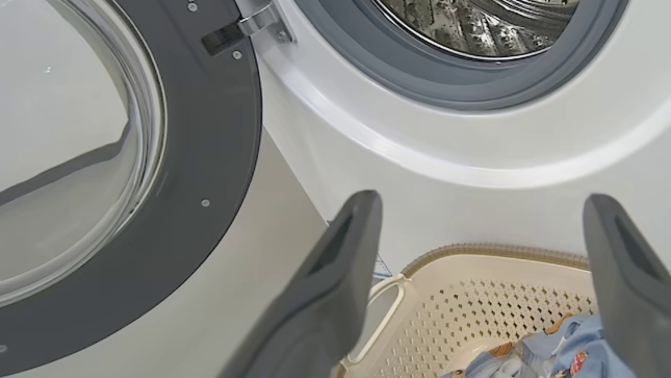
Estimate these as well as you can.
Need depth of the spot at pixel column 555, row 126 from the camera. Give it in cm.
Depth: 40.9 cm.

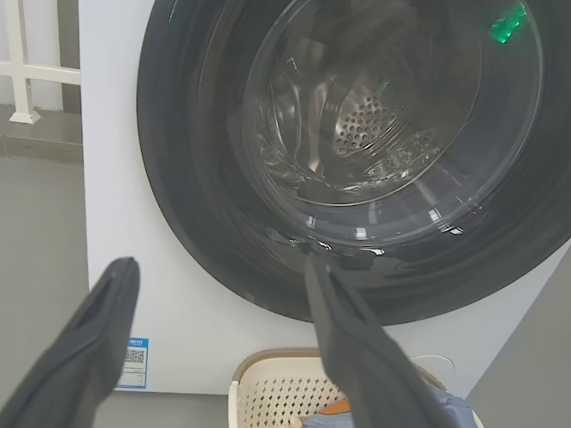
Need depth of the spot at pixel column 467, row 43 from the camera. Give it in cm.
Depth: 42.5 cm.

